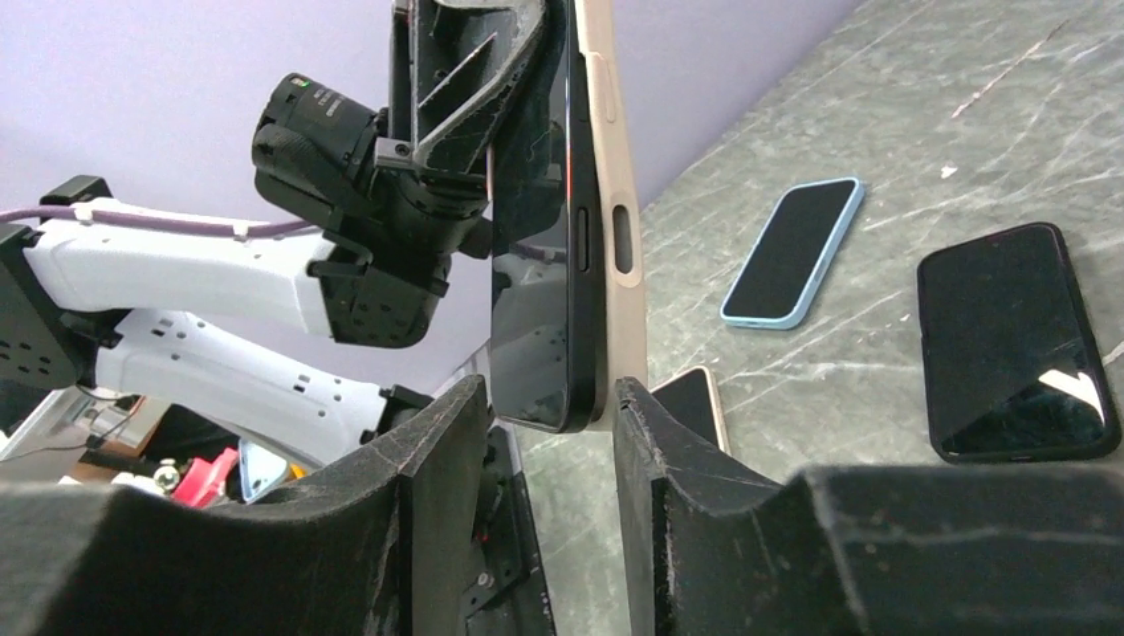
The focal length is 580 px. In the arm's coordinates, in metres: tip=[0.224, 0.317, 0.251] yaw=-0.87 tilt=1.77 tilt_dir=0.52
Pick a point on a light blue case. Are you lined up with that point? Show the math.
Light blue case: pixel (793, 252)
Spot straight below the gripper: (552, 389)
Offset right in the image ≈ 0.059 m
Offset up in the image ≈ 0.305 m
Image right, in the arm's axes = (cos(yaw), sin(yaw)) = (cos(-0.87), sin(-0.87)) = (0.645, -0.764)
Image up, in the arm's axes = (-sin(yaw), cos(yaw)) = (0.764, 0.645)
Move = offset right * image right + offset up * image up = 0.059 * (0.645, -0.764) + 0.305 * (0.764, 0.645) = (0.271, 0.152) m
Goal = tip + move = (0.224, 0.317) + (0.271, 0.152) = (0.495, 0.469) m
Distance to move = sqrt(0.271^2 + 0.152^2) = 0.311 m
Lined up (within 0.02 m)? 0.311 >= 0.02, so no
